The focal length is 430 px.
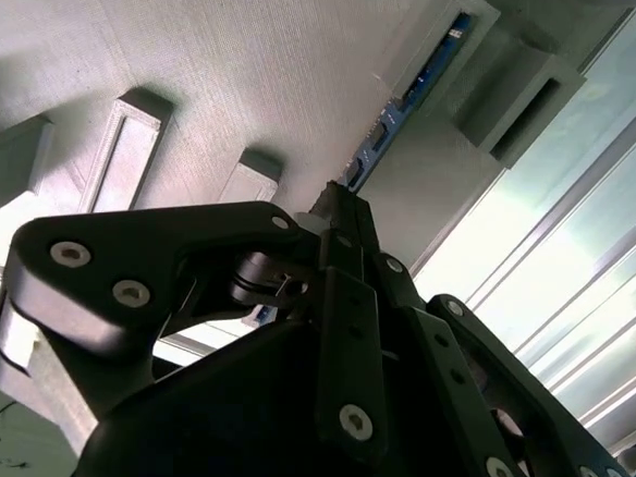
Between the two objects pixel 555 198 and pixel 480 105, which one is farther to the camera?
pixel 555 198

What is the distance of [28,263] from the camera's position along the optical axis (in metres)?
0.07

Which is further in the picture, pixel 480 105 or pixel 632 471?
pixel 632 471

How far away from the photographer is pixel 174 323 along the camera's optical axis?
96mm

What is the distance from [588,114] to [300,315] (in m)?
0.15

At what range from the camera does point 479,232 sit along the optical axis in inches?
7.68

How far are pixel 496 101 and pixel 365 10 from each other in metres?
0.05

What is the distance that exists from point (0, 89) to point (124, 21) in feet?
0.19

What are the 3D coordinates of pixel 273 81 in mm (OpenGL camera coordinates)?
(-16, 57, -157)

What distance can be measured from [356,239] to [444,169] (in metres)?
0.07

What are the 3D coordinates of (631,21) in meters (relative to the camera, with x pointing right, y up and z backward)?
(0.109, 0.076, -0.151)

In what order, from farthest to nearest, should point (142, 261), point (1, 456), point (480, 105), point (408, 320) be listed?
point (1, 456), point (480, 105), point (408, 320), point (142, 261)

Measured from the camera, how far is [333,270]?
0.10m

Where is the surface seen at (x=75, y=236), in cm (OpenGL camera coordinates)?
(-4.5, 0.0, -7.8)

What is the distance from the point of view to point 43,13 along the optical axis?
14.4cm

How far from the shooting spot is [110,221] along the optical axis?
86 millimetres

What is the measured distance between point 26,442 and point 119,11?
5.852ft

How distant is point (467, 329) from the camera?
0.12m

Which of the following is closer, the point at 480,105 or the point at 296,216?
the point at 296,216

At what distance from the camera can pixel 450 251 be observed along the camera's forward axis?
0.20 meters

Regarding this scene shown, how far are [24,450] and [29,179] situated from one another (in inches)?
68.93

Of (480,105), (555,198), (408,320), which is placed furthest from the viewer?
(555,198)

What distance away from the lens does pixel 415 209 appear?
185 millimetres
